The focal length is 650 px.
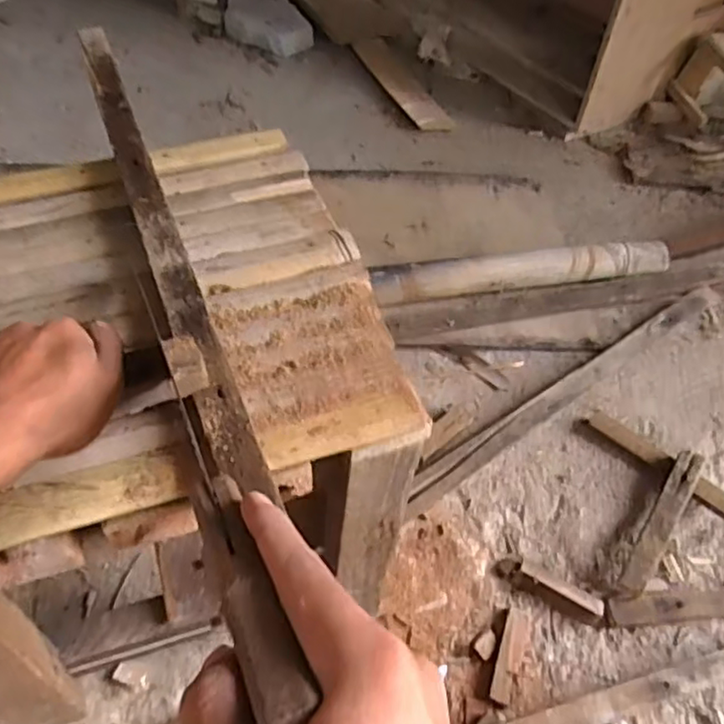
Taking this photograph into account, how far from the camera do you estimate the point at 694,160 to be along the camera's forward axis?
132.2cm

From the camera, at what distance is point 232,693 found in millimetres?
192

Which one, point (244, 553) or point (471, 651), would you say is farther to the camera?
point (471, 651)

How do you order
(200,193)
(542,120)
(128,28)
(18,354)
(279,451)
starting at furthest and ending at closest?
1. (128,28)
2. (542,120)
3. (200,193)
4. (279,451)
5. (18,354)

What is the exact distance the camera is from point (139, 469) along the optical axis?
414 mm

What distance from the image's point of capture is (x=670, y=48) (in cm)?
137.1

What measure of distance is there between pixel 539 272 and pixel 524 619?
54.3cm

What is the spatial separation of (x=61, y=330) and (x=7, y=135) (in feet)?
4.04

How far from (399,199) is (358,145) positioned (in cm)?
22.6

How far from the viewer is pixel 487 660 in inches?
29.60

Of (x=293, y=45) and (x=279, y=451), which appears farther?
(x=293, y=45)

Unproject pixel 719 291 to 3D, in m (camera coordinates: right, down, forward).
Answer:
(0.612, -0.121, 1.115)

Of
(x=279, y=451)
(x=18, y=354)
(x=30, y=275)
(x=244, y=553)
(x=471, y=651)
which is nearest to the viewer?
(x=244, y=553)

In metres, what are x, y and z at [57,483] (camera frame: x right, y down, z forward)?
(-0.188, 0.075, 0.401)

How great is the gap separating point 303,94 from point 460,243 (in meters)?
0.62

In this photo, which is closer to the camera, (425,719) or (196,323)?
(425,719)

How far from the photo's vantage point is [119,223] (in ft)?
1.81

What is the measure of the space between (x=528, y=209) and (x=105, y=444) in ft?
3.39

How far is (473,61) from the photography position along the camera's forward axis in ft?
5.24

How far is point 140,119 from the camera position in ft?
4.57

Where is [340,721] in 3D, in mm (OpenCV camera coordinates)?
(-6, 95, 171)

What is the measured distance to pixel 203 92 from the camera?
1.49 m

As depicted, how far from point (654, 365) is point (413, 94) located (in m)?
0.86
